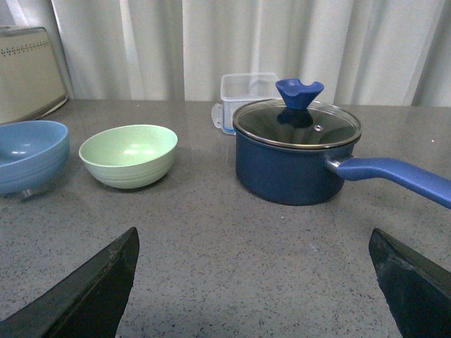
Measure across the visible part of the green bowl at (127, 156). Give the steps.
Real size ≈ 12.5 cm
Edges: (79, 156), (174, 156)
Apparent size = 174 - 79 = 95 px
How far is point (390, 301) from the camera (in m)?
0.089
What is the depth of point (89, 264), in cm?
7.8
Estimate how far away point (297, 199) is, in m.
0.360
